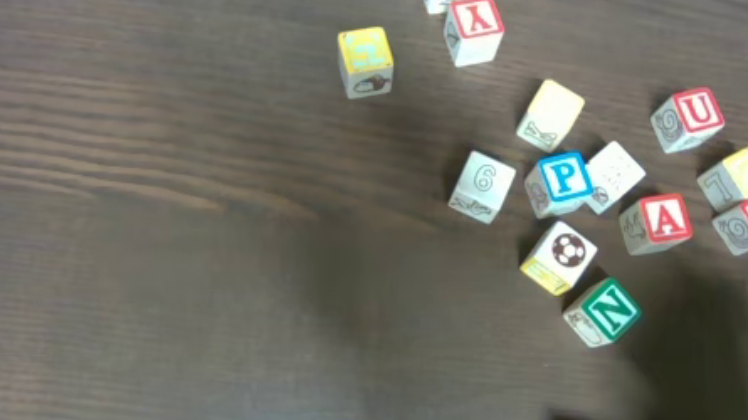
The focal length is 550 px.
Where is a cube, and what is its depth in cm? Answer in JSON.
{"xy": [663, 222], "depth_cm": 34.0}
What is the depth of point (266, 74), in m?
0.363
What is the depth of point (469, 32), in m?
0.354
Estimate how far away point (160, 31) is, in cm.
36.1
